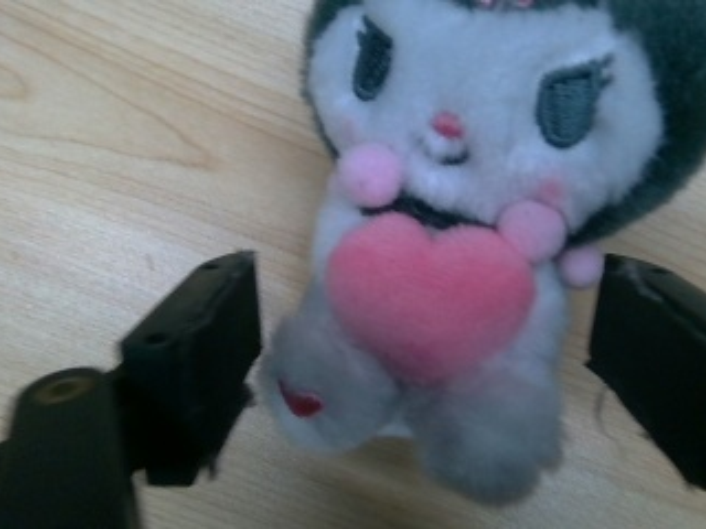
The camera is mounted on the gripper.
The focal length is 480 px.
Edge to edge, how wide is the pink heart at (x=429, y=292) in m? approx. 0.025 m
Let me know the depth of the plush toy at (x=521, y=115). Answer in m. approx. 0.070 m
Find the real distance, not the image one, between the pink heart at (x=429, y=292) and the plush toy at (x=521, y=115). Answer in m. approx. 0.029 m
